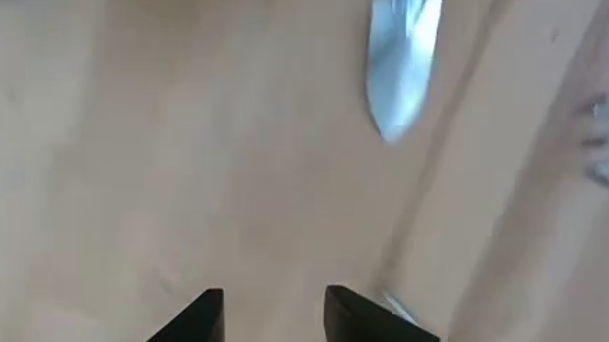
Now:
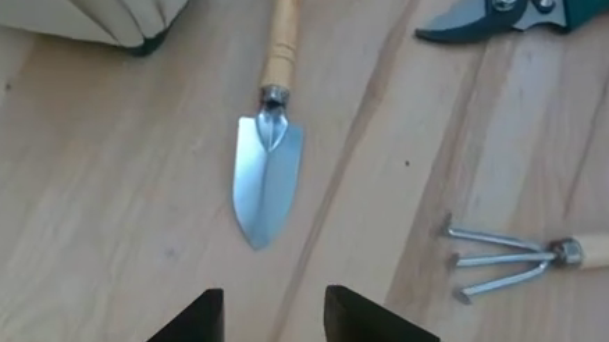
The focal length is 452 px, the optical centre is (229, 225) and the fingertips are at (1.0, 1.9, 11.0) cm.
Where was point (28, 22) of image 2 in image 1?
out of view
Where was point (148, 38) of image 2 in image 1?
out of view
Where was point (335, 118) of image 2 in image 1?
out of view
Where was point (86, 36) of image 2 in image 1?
out of view
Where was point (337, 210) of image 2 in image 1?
[472, 94]
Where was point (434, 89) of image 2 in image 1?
out of view
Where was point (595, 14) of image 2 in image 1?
out of view
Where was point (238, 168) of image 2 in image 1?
[372, 55]
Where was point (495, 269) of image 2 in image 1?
out of view
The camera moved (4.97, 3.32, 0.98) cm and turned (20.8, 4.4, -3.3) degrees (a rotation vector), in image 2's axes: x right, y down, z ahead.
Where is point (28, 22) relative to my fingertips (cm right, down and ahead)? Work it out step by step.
Match in image 1: out of view, so can't triangulate
Depth ≈ 21.9 cm
Right of the camera = (x - centre x) · depth / focal length = (28 - 229) · 21.9 / 452 = -9.7 cm
Down from the camera = (y - centre y) · depth / focal length = (22 - 225) · 21.9 / 452 = -9.8 cm
Offset = (right, down, depth) - fingertips = (-9.7, -9.8, 21.9) - (1.0, 1.9, 11.0) = (-10.7, -11.7, 10.9) cm
Between the fingers? no
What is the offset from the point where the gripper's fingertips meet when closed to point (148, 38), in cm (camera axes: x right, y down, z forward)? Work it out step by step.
Match in image 1: out of view, so can't triangulate
Depth ≈ 23.9 cm
Right of the camera = (x - centre x) · depth / focal length = (148 - 229) · 23.9 / 452 = -4.3 cm
Down from the camera = (y - centre y) · depth / focal length = (38 - 225) · 23.9 / 452 = -9.9 cm
Offset = (right, down, depth) - fingertips = (-4.3, -9.9, 23.9) - (1.0, 1.9, 11.0) = (-5.3, -11.8, 12.9) cm
Between the fingers? no
